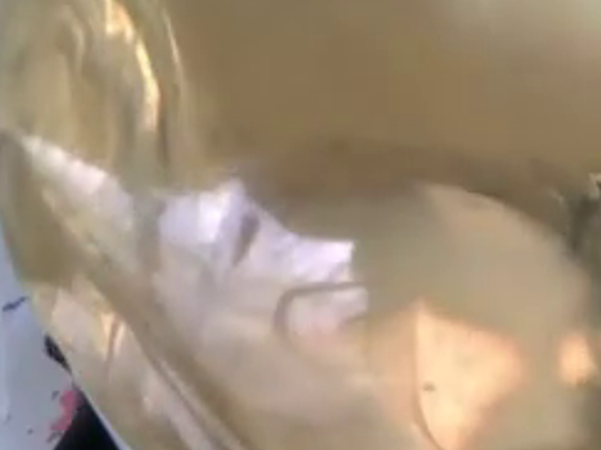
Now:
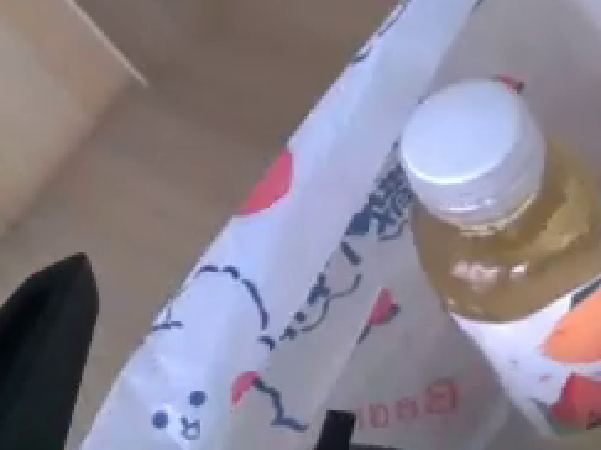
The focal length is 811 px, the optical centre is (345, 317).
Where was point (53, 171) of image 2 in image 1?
out of view
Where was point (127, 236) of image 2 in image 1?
out of view
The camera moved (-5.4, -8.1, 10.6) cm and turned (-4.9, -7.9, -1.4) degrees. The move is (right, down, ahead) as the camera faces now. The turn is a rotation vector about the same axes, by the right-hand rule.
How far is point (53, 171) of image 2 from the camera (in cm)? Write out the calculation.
Same point in image 1: out of view, so can't triangulate
Depth ≈ 62.6 cm
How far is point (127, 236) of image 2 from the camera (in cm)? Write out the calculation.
Same point in image 1: out of view, so can't triangulate
Depth ≈ 56.5 cm
